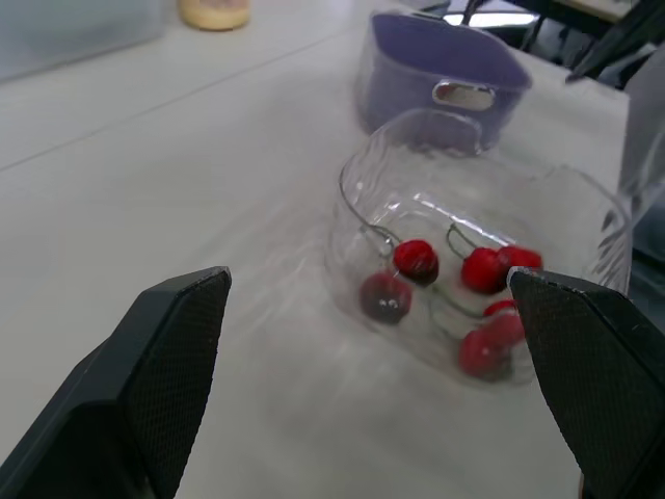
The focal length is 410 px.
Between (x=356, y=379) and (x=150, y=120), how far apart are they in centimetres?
26.9

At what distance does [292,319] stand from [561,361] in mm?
165

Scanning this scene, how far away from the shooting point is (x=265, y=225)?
0.275 m

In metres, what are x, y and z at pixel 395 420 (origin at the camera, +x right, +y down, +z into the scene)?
(0.030, 0.084, 0.199)

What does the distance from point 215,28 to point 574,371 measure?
52.9 cm

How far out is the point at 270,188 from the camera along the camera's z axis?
30.2 cm

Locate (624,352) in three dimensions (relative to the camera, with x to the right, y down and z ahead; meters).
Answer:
(0.045, 0.016, 0.063)

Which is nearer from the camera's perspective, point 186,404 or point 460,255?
point 186,404

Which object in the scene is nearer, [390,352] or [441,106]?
[390,352]

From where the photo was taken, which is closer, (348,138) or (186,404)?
(186,404)

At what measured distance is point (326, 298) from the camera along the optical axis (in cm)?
24.3

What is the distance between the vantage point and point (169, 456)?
6.7 cm

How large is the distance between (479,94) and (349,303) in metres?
0.221

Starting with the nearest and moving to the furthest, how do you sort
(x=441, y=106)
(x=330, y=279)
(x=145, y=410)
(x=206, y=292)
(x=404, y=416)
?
(x=145, y=410) < (x=206, y=292) < (x=404, y=416) < (x=330, y=279) < (x=441, y=106)

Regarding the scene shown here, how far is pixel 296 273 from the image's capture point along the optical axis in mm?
252

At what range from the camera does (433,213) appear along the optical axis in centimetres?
32.0

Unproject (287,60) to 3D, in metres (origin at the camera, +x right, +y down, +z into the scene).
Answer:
(-0.053, -0.214, 0.464)

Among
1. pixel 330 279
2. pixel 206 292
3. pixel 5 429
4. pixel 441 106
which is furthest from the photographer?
pixel 441 106

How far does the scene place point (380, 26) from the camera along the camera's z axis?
0.430 metres

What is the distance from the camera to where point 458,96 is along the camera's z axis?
1.118 ft

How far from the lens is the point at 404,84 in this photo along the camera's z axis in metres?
0.338

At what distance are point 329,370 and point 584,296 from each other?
0.155m

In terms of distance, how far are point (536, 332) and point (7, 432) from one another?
7.70 inches
